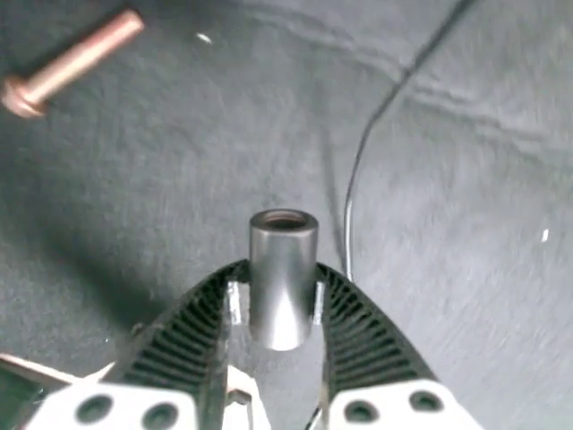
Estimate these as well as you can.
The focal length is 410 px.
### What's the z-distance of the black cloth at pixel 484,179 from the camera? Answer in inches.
9.3

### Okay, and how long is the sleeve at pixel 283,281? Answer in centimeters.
4.0

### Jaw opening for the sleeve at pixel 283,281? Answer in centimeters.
1.8

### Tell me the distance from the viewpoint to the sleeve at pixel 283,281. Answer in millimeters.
108

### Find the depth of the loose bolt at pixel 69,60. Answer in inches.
8.2

